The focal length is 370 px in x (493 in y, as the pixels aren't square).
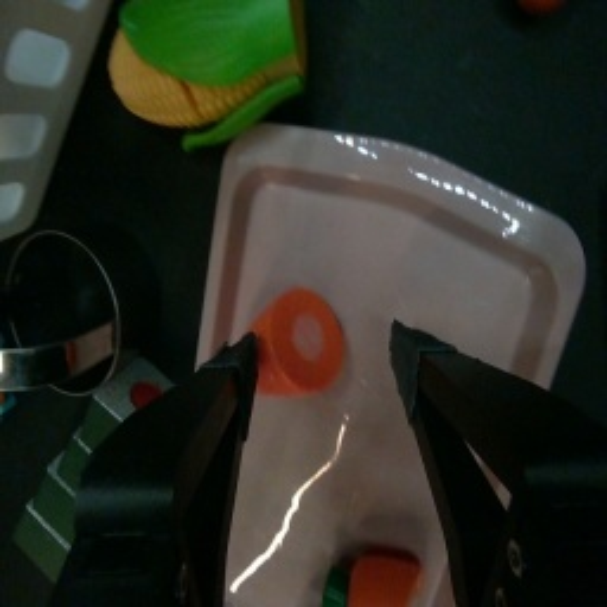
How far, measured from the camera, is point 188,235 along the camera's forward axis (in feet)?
0.59

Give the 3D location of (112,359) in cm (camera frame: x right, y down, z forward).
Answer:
(-8.5, 1.9, 16.3)

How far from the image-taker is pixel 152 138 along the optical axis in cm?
17.6

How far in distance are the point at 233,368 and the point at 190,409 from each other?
0.02 metres

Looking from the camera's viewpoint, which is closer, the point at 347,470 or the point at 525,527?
the point at 525,527

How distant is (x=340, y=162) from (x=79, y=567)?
12.7cm

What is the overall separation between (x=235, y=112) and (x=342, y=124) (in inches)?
1.83

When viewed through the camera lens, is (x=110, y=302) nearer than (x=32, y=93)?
No

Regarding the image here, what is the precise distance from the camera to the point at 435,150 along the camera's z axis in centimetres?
15.4

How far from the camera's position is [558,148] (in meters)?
0.15

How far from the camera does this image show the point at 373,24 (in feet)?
0.49

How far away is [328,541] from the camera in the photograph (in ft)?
0.65

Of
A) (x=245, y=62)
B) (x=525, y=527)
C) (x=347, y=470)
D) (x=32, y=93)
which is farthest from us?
(x=347, y=470)

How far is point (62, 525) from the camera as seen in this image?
181mm

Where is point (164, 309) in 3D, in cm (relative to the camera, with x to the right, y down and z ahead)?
(-7.2, 0.3, 19.1)

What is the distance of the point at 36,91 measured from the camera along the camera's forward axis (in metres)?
0.15

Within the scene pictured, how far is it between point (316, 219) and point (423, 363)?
0.244 ft

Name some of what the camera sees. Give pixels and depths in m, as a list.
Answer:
- cutting board (487,309): 0.162 m
